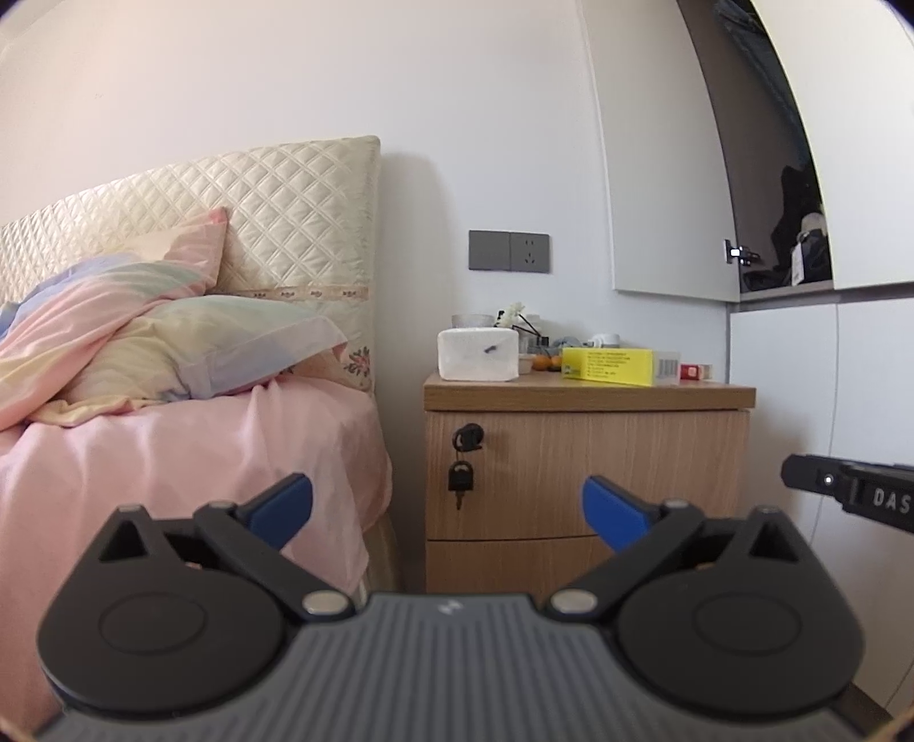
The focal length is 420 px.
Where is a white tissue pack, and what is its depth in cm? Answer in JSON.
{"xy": [478, 354], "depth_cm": 47.3}
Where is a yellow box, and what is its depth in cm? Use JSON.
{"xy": [609, 367], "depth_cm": 48.5}
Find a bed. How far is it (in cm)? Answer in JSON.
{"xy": [189, 457], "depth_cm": 21.9}
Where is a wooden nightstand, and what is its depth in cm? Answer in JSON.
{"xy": [589, 400], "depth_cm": 42.5}
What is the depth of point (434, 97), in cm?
83.5
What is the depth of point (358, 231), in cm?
74.9
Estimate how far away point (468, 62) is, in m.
0.827
